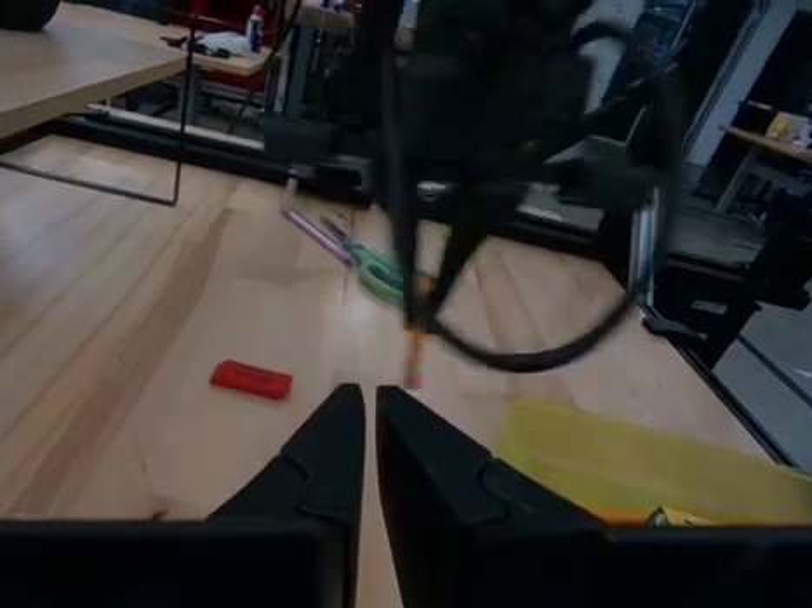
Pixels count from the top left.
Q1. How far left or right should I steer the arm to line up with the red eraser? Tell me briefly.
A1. Estimate: 68 mm left.

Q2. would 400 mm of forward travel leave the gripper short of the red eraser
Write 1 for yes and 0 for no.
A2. 0

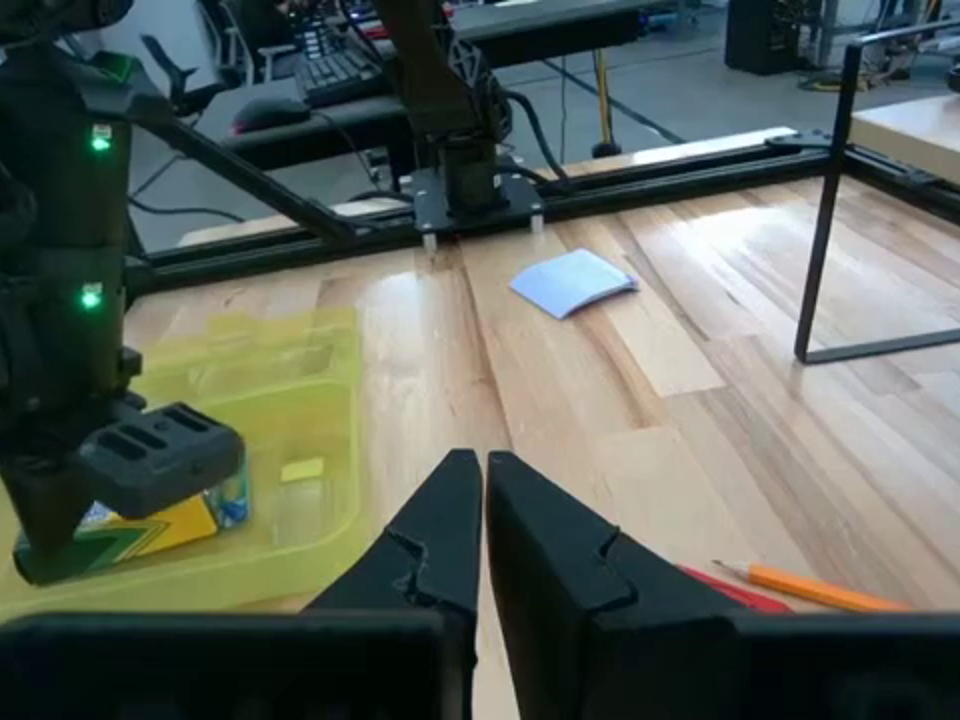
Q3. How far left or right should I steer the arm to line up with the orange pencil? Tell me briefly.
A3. Estimate: 129 mm right.

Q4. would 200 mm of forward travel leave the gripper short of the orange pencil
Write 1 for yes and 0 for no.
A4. 0

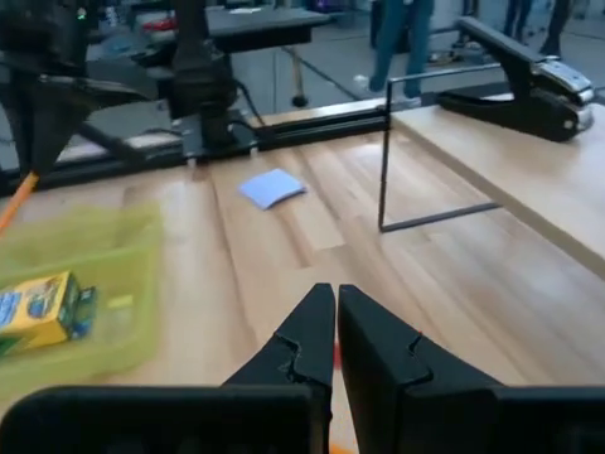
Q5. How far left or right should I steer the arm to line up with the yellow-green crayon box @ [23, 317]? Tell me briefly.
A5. Estimate: 259 mm left.

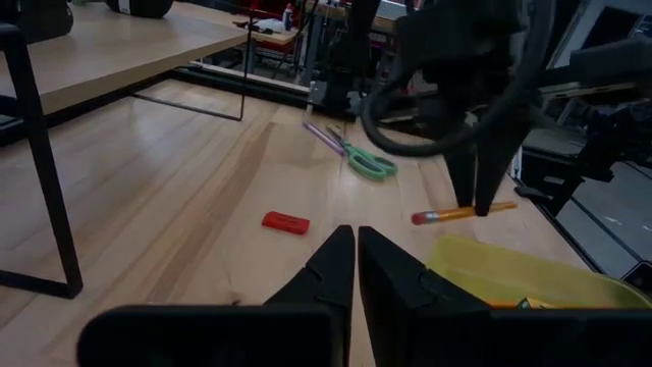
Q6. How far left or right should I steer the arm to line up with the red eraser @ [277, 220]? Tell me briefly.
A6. Estimate: 68 mm left.

